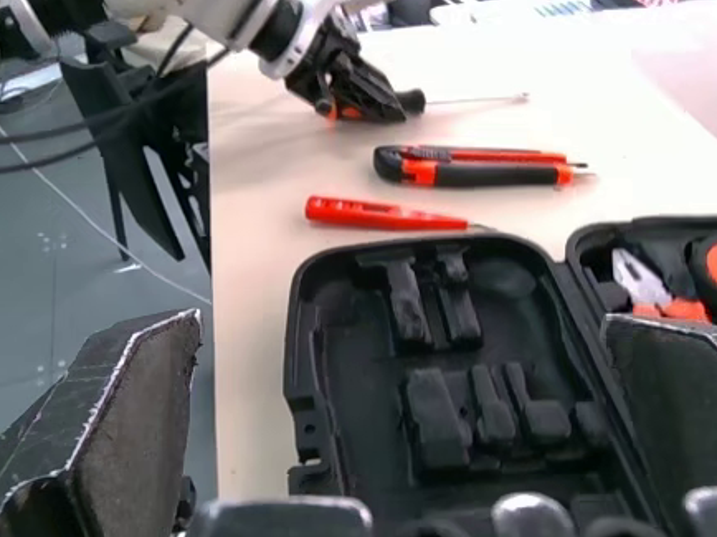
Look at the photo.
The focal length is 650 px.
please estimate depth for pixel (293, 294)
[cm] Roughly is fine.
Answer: Pixel (293, 294) sits about 33 cm away.
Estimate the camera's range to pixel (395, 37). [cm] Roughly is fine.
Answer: About 68 cm.
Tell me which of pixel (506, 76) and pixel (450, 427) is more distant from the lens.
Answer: That would be pixel (506, 76).
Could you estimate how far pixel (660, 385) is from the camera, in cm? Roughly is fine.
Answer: Its depth is about 9 cm.
